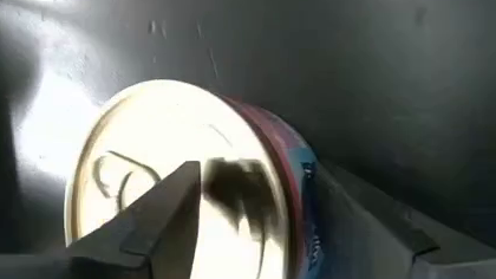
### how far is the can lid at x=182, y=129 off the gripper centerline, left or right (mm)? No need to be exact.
left: 23 millimeters

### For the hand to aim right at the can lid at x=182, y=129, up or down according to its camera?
up

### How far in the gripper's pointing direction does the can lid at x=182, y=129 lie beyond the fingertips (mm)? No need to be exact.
around 6 millimeters

